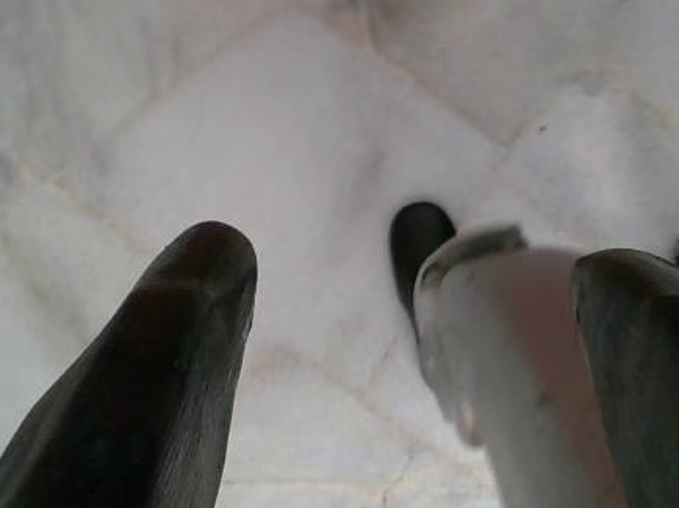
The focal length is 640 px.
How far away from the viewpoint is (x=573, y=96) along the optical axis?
61.5 centimetres

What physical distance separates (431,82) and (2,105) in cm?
43.1

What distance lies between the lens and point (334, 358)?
0.65m

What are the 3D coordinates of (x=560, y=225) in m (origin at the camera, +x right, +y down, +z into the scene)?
(0.220, -0.028, 0.624)

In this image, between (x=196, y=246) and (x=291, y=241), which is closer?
(x=196, y=246)

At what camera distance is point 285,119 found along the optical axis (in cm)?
63.1

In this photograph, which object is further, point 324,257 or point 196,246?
point 324,257

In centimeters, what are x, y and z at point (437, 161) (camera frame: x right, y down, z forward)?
(9.6, -9.2, 62.6)

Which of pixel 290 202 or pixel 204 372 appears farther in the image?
pixel 290 202

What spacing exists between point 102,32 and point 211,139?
0.15m

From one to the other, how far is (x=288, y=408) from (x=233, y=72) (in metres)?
0.34

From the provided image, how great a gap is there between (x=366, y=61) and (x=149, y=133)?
9.01 inches

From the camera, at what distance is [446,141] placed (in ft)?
2.05

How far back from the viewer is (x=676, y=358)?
70 millimetres

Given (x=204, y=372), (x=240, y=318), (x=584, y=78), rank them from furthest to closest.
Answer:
(x=584, y=78) > (x=240, y=318) > (x=204, y=372)

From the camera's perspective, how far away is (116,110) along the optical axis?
63.9 cm

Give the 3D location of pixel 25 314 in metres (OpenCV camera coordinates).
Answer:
(-0.321, 0.062, 0.662)

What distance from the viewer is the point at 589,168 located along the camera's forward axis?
0.62 metres

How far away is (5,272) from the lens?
660mm

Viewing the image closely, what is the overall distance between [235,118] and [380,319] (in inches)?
9.79

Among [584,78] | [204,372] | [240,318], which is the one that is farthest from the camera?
[584,78]

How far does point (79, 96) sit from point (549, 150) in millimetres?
474

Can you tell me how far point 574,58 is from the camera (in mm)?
612
